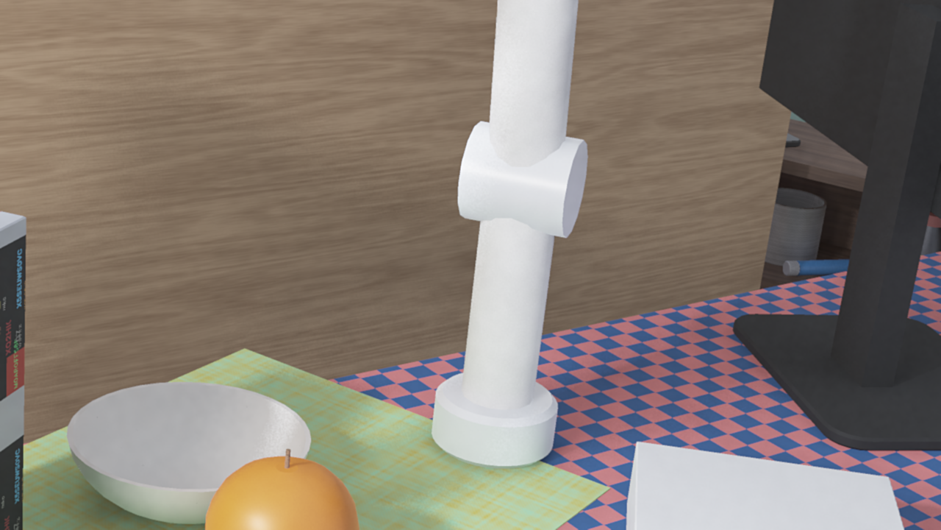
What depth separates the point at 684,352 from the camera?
49.34 inches

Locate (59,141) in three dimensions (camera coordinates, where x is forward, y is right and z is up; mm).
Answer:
(1325, -329, 99)

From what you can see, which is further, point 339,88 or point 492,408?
point 339,88

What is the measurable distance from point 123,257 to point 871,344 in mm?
622

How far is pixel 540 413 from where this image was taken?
1041mm

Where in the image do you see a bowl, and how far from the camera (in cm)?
(178, 444), 100.5 cm

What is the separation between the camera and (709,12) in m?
1.733

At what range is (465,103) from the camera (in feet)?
5.156

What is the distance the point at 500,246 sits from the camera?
100.5 centimetres

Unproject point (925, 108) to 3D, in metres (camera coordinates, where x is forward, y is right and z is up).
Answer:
(1.129, 0.311, 0.107)

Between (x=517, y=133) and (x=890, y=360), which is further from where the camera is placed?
(x=890, y=360)

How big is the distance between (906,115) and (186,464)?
0.544 metres

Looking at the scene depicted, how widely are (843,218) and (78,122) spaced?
3.808 feet

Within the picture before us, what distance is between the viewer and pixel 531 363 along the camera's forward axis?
103.9 cm

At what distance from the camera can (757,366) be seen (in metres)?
1.243

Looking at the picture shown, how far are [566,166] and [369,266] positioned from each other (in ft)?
2.008

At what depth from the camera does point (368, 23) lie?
57.91 inches

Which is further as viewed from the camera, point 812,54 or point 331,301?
point 331,301
